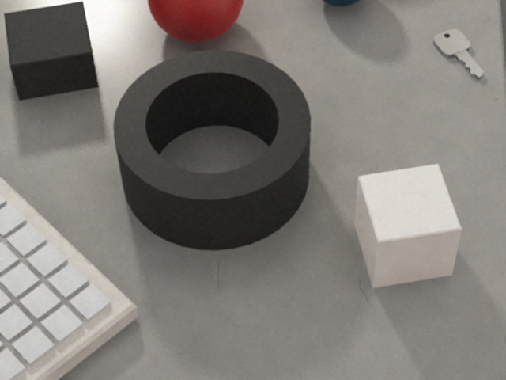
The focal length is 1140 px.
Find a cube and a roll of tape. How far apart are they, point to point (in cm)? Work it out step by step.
Cube: at (406, 226), depth: about 60.2 cm
Roll of tape: at (209, 102), depth: about 69.0 cm
Offset in the image plane: about 13.0 cm
Depth offset = 69.0 - 60.2 = 8.8 cm
Total distance = sqrt(offset in the image plane^2 + depth offset^2) = sqrt(13.0^2 + 8.8^2) = 15.7 cm
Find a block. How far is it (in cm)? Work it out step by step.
Pixel: (50, 51)
Edge pixels: (42, 7), (57, 93)
Span in pixels = sqrt((57 - 42)^2 + (93 - 7)^2) = 87 px
Real span: about 5.6 cm
Depth = focal length * real span / span in pixels = 1140 * 5.6 / 87 = 73.4 cm
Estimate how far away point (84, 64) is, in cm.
70.9
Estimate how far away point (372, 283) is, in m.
0.629
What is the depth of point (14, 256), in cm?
62.9
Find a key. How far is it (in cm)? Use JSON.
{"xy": [457, 50], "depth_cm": 73.7}
